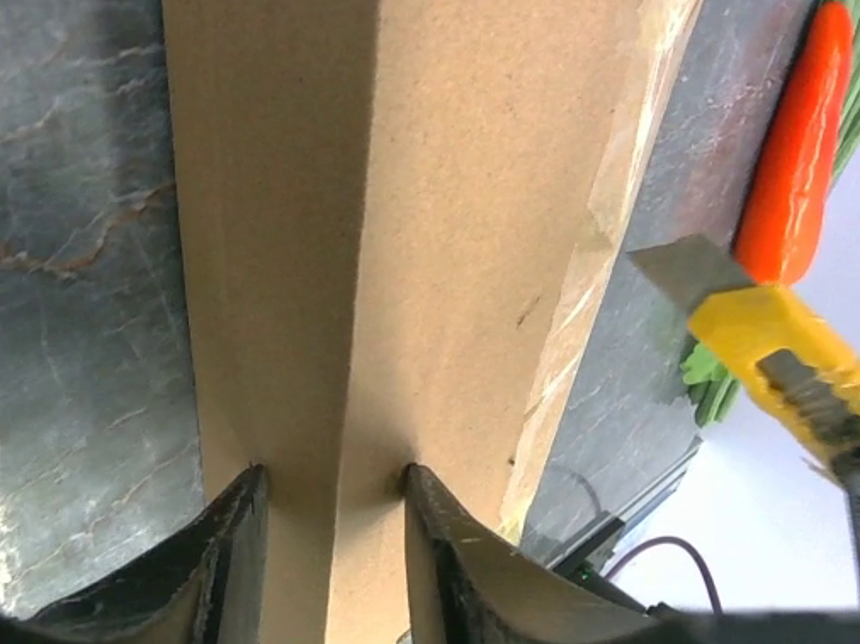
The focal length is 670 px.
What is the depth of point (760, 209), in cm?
39.0
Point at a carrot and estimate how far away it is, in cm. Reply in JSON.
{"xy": [792, 184], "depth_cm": 36.9}
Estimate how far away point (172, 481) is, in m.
0.170
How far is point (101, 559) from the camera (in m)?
0.166
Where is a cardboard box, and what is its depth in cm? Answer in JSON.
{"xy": [391, 150], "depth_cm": 8.8}
